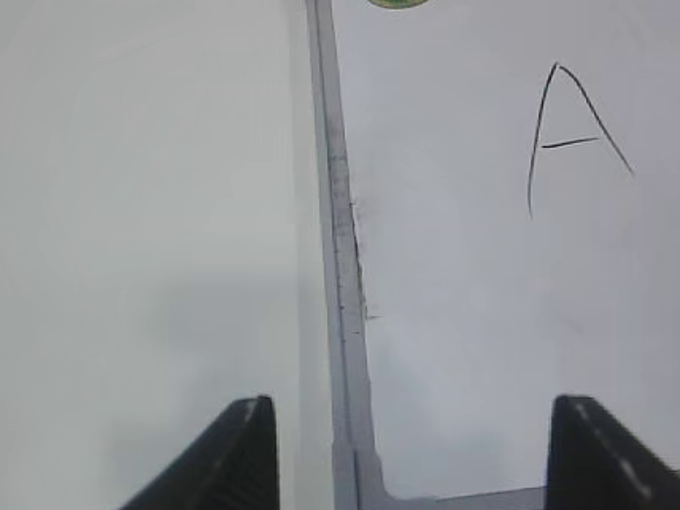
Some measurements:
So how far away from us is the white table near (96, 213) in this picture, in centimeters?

Roughly 46.1 cm from the viewpoint.

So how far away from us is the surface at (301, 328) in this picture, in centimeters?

Roughly 39.0 cm from the viewpoint.

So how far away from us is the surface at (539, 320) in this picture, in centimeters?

Roughly 37.0 cm from the viewpoint.

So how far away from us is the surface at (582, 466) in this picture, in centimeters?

Roughly 10.0 cm from the viewpoint.

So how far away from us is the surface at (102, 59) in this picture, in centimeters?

Roughly 56.0 cm from the viewpoint.

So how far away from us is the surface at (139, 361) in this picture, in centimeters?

Roughly 39.1 cm from the viewpoint.

